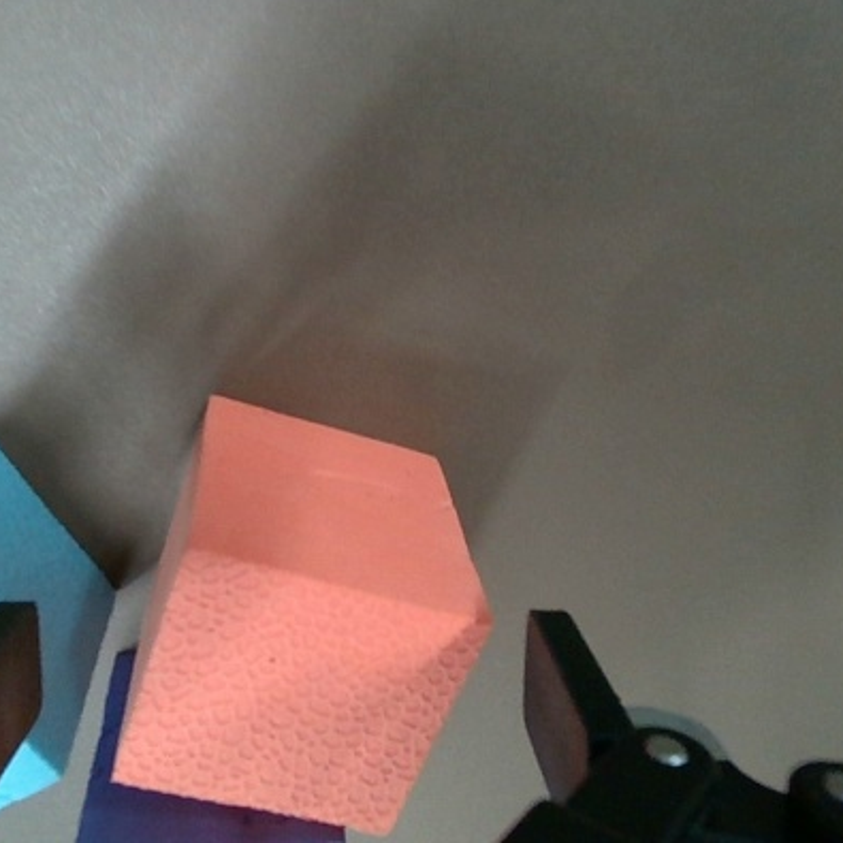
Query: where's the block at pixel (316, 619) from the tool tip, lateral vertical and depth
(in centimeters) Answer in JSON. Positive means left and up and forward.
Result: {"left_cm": -0.7, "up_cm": 1.3, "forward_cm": -1.5}
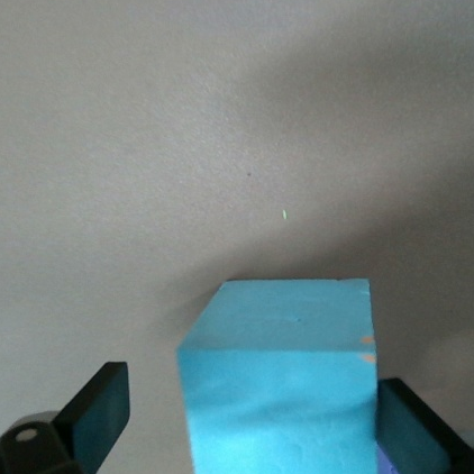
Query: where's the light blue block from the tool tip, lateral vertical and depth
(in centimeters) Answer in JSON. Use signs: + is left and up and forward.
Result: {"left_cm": -0.8, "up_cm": 2.5, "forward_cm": -3.2}
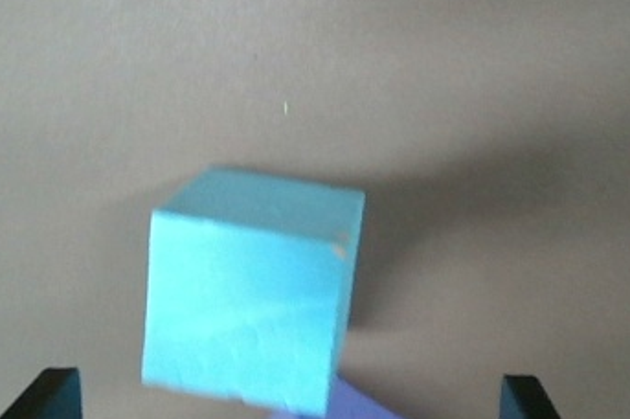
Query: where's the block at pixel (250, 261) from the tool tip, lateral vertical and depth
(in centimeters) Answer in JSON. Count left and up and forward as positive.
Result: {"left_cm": 1.6, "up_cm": 2.1, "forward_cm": 5.6}
